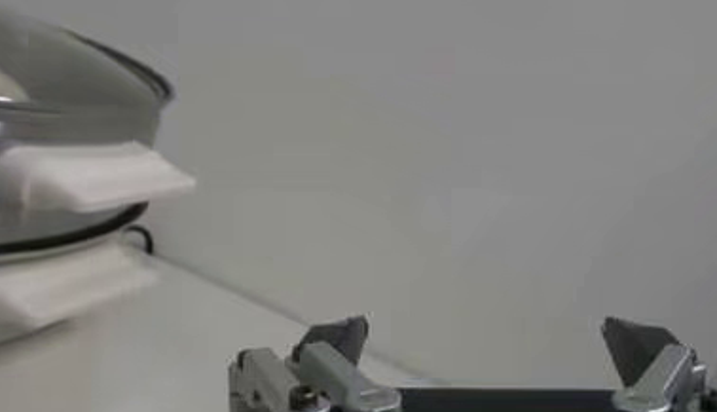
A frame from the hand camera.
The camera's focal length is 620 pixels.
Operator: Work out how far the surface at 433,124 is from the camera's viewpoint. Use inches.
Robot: The surface at 433,124 sits about 23.3 inches away.
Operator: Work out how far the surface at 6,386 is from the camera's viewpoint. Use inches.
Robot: The surface at 6,386 sits about 14.1 inches away.
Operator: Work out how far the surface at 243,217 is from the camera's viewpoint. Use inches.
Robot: The surface at 243,217 sits about 26.6 inches away.
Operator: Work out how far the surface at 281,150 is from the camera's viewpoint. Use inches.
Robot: The surface at 281,150 sits about 25.5 inches away.
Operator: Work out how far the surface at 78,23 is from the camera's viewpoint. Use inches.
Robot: The surface at 78,23 sits about 27.5 inches away.
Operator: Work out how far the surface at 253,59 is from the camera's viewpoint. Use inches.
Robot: The surface at 253,59 sits about 25.3 inches away.
